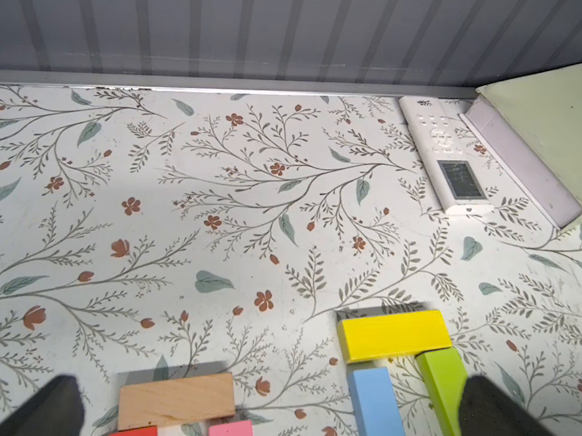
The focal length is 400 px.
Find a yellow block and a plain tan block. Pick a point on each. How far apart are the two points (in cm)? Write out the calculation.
Yellow block: at (405, 333), depth ≈ 32.1 cm
Plain tan block: at (171, 402), depth ≈ 26.4 cm
Gap across the image ≈ 17.5 cm
Depth gap = 32.1 − 26.4 = 5.7 cm
Straight-line distance = √(gap across the image² + depth gap²) = √(17.5² + 5.7²) = 18.4 cm
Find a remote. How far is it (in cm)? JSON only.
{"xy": [432, 116], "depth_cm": 48.1}
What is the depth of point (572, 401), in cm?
32.6
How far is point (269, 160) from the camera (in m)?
0.42
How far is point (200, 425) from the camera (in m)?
0.27
